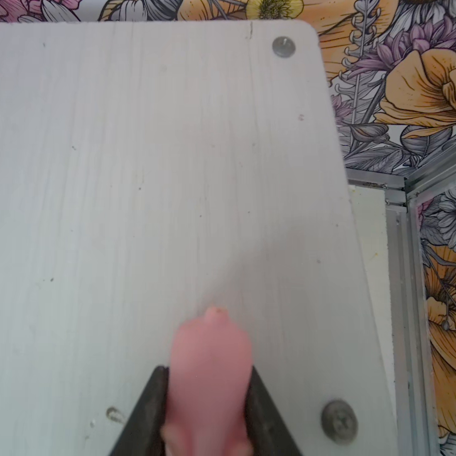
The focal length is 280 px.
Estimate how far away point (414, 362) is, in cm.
44.5
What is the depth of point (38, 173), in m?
0.125
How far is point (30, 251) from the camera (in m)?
0.114
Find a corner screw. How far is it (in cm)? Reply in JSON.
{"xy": [340, 423], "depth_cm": 9.5}
